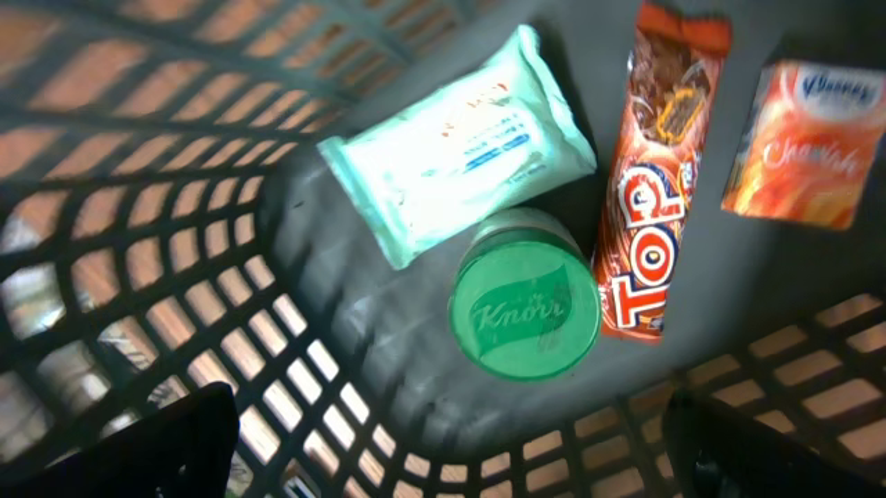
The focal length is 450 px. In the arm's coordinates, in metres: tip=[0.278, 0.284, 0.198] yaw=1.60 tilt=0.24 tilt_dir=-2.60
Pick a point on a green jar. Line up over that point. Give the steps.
Green jar: at (523, 303)
Where the gripper would land: (471, 272)
Offset right in the picture ~ 0.023 m
Offset up in the picture ~ -0.012 m
Picture right, in the arm's axes = (cos(yaw), sin(yaw)) = (cos(1.60), sin(1.60)) = (-0.029, 1.000)
Picture up, in the arm's axes = (-sin(yaw), cos(yaw)) = (-1.000, -0.029)
Move = offset right * picture right + offset up * picture up = 0.023 * (-0.029, 1.000) + (-0.012) * (-1.000, -0.029) = (0.011, 0.023) m
New position = tip + move = (0.278, 0.284) + (0.011, 0.023) = (0.289, 0.307) m
Length of the move = sqrt(0.011**2 + 0.023**2) = 0.025 m
Lined up before moving (within 0.02 m)? 0.025 >= 0.02, so no
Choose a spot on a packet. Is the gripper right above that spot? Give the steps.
Packet: at (485, 145)
Where the gripper would land: (471, 272)
Offset right in the picture ~ 0.001 m
Offset up in the picture ~ 0.051 m
Picture right, in the arm's axes = (cos(yaw), sin(yaw)) = (cos(1.60), sin(1.60)) = (-0.029, 1.000)
Picture up, in the arm's axes = (-sin(yaw), cos(yaw)) = (-1.000, -0.029)
Move = offset right * picture right + offset up * picture up = 0.001 * (-0.029, 1.000) + 0.051 * (-1.000, -0.029) = (-0.051, 0.000) m
New position = tip + move = (0.278, 0.284) + (-0.051, 0.000) = (0.227, 0.284) m
Length of the move = sqrt((-0.051)**2 + 0.000**2) = 0.051 m
Lined up (within 0.02 m)? 0.051 >= 0.02, so no
